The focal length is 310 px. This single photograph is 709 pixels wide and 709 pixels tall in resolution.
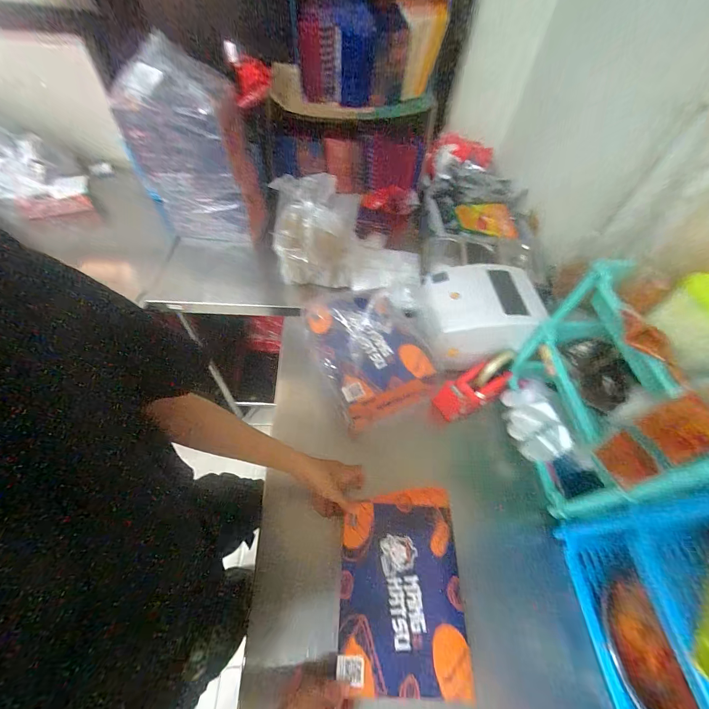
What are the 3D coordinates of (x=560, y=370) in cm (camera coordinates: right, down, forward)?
(35.3, 2.7, 53.8)

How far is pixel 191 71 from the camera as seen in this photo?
61.9cm

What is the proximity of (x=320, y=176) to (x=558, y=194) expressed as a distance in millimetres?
784

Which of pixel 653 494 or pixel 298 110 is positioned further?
pixel 298 110

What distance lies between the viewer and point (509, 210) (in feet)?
3.320

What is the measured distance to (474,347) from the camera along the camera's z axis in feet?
2.048

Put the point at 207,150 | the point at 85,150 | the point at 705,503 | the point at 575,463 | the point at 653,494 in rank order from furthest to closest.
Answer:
1. the point at 85,150
2. the point at 207,150
3. the point at 575,463
4. the point at 653,494
5. the point at 705,503

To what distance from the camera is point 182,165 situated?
691mm

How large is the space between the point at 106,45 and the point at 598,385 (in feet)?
3.464

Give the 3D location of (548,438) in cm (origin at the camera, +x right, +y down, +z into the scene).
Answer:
(35.2, 15.3, 57.2)

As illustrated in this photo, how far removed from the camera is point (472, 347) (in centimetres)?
62.4

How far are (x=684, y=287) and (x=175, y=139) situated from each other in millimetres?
891

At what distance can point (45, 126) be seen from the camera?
925mm

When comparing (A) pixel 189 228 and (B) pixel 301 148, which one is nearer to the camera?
(A) pixel 189 228

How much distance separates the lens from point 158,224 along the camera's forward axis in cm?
103.0

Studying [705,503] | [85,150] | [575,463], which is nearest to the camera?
[705,503]

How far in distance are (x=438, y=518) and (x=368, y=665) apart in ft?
0.657

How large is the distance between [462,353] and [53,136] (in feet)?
4.341

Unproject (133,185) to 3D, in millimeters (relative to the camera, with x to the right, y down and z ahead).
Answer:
(-693, -531, 988)

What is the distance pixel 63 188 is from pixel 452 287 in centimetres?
112.0

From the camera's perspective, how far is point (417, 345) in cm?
60.2

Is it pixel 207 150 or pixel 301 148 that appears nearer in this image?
pixel 207 150

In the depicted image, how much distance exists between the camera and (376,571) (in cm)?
45.5
